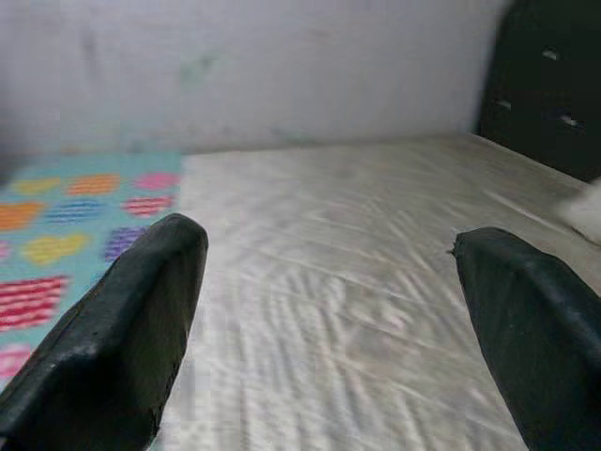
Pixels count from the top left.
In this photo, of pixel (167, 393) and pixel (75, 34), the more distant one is pixel (75, 34).
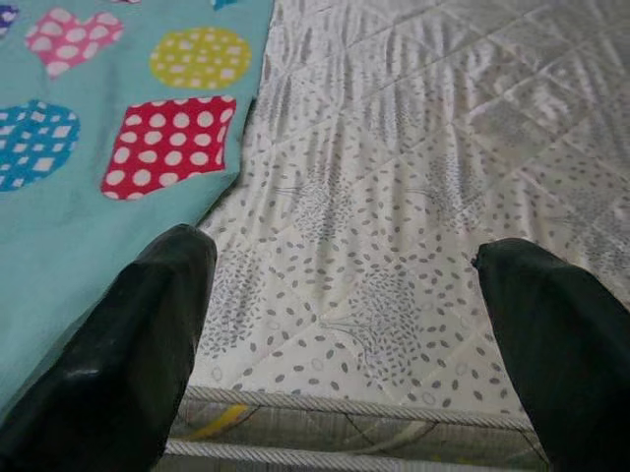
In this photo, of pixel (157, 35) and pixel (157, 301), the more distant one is pixel (157, 35).
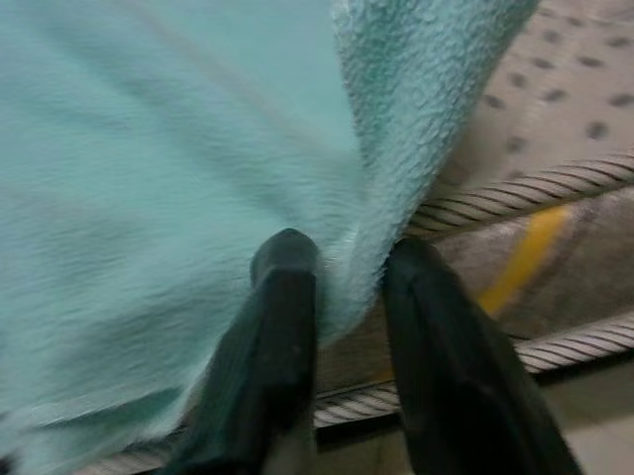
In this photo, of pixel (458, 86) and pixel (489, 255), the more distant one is pixel (489, 255).
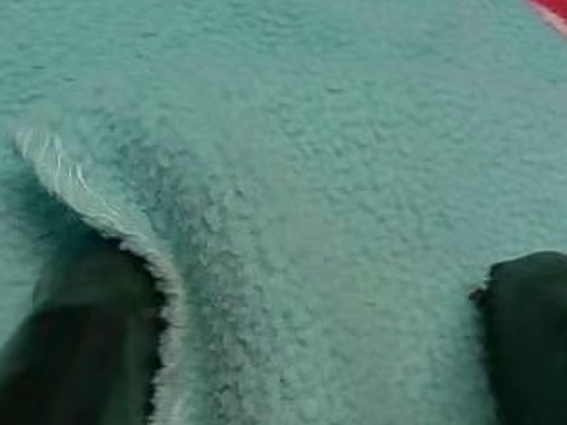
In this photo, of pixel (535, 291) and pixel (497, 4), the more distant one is pixel (497, 4).
